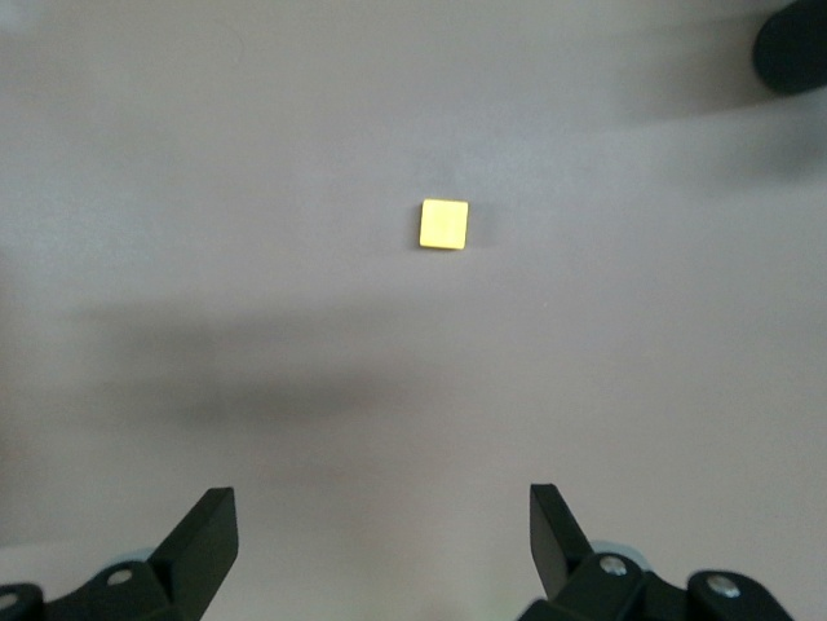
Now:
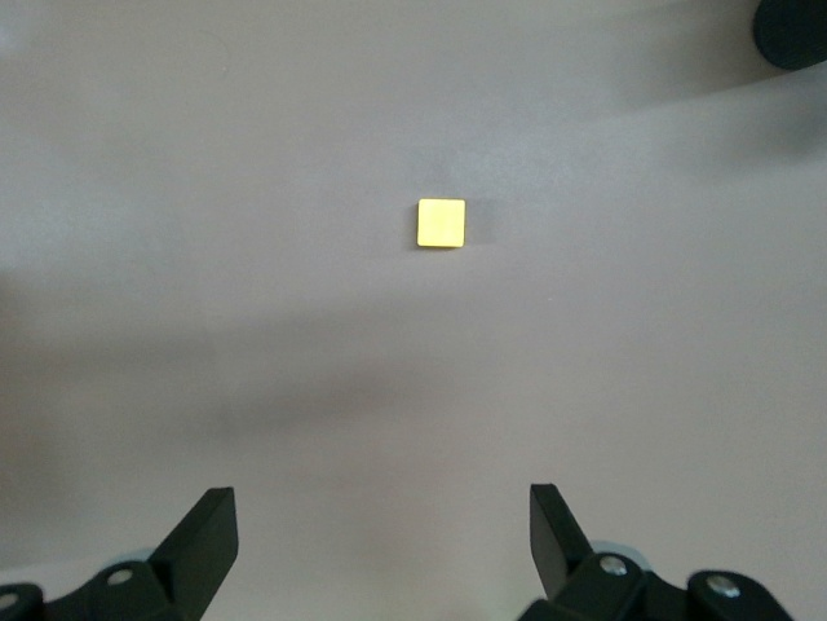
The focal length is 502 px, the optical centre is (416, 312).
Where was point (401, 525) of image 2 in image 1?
[388, 521]
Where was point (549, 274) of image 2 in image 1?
[546, 280]
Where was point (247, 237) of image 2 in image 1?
[250, 228]
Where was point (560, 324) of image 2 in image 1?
[554, 329]
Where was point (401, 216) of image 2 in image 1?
[404, 216]
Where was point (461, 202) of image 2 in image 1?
[465, 204]
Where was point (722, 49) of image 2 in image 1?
[723, 71]
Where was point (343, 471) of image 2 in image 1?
[333, 465]
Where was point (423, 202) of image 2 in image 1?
[427, 203]
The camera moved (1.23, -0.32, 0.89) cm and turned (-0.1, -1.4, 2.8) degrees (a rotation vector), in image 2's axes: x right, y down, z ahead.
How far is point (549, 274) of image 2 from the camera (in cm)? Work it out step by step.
Match in image 1: (546, 280)
Lens distortion: small
Corrected for the turn = (546, 280) rotated by (0.1, 1.4, -2.8) degrees = (557, 272)
Shift in x = 557 - 549 = 8 px, too small to triangulate
Estimated depth ≈ 58.7 cm
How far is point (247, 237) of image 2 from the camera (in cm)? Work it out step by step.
Match in image 1: (250, 228)
Lens distortion: small
Corrected for the turn = (250, 228) rotated by (0.1, 1.4, -2.8) degrees = (260, 236)
Shift in x = 260 - 247 = 13 px
Pixels from centre = 260 - 416 = -156 px
Depth = (focal length * move right - pixels from centre * move ahead) / shift = (502 * 1.23 - (-156) * 0.89) / 13 = (617.46 - (-138.84)) / 13 = 756.3 / 13 = 58.2 cm
